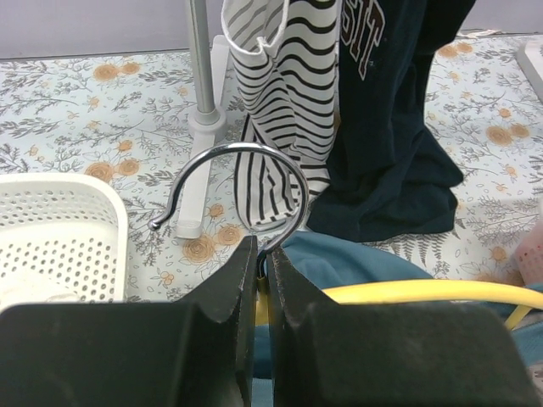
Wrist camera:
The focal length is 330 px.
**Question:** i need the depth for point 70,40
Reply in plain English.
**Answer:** It's roughly 22.1 in from the lens.

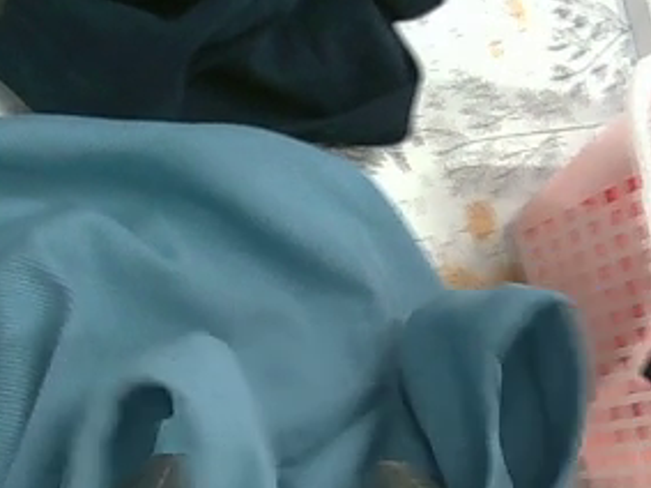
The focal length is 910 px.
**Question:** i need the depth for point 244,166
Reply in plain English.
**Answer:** It's roughly 12.8 in from the lens.

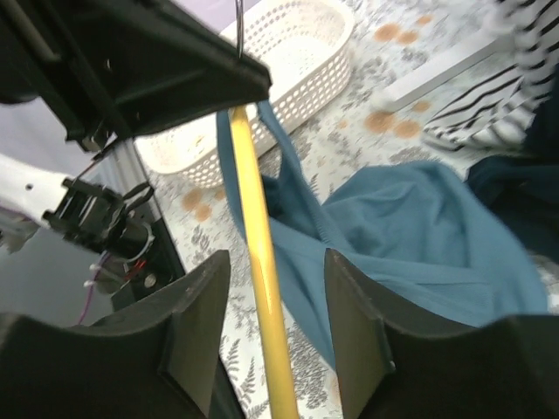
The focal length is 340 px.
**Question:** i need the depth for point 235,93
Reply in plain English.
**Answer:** It's roughly 7.3 in from the lens.

